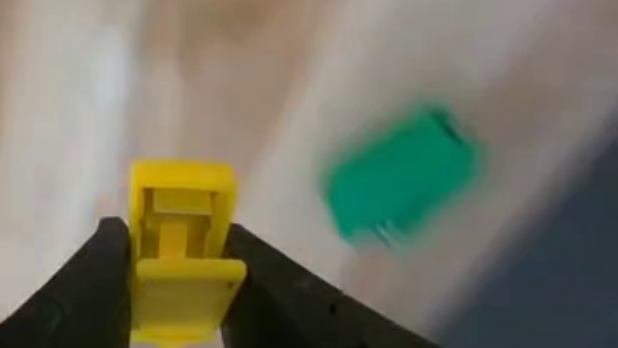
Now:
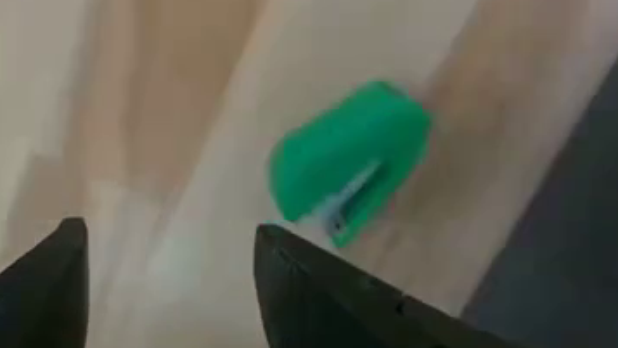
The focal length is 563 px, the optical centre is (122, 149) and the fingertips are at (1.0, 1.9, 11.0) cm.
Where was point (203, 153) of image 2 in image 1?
[259, 178]
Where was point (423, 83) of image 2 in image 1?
[473, 99]
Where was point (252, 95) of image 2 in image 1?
[305, 127]
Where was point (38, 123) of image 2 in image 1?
[93, 172]
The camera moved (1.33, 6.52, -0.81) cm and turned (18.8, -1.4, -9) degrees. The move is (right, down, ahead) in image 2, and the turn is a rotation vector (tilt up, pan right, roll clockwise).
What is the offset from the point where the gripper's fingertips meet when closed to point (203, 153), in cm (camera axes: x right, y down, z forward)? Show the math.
Same point in image 1: (259, 178)
Lens distortion: small
Corrected for the turn = (259, 178) rotated by (-18.8, 1.4, 9) degrees = (263, 399)
Disparity in y = 399 - 153 = 246 px
Pixels from centre = 399 - 149 = 250 px
Depth = (focal length · move down - pixels from centre · move ahead) / disparity = (563 · 6.52 - 250 · (-0.81)) / 246 = (3670.76 - (-202.5)) / 246 = 3873.26 / 246 = 15.7 cm
Right of the camera = (x - centre x) · depth / focal length = (203 - 122) · 15.7 / 563 = 2.3 cm
Down from the camera = (y - centre y) · depth / focal length = (153 - 149) · 15.7 / 563 = 0.1 cm
Offset = (right, down, depth) - fingertips = (2.3, 0.1, 15.7) - (1.0, 1.9, 11.0) = (1.3, -1.8, 4.7) cm
Would the fingertips close on that exact spot? no
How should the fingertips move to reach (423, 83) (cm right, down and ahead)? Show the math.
Same point in image 1: (473, 99)
Lens distortion: small
Corrected for the turn = (473, 99) rotated by (-18.8, 1.4, 9) degrees = (497, 348)
Disparity in y = 348 - 83 = 265 px
Pixels from centre = 348 - 149 = 199 px
Depth = (focal length · move down - pixels from centre · move ahead) / disparity = (563 · 6.52 - 199 · (-0.81)) / 265 = (3670.76 - (-161.19)) / 265 = 3831.95 / 265 = 14.5 cm
Right of the camera = (x - centre x) · depth / focal length = (423 - 122) · 14.5 / 563 = 7.8 cm
Down from the camera = (y - centre y) · depth / focal length = (83 - 149) · 14.5 / 563 = -1.7 cm
Offset = (right, down, depth) - fingertips = (7.8, -1.7, 14.5) - (1.0, 1.9, 11.0) = (6.8, -3.6, 3.5) cm
Would the fingertips close on that exact spot? no
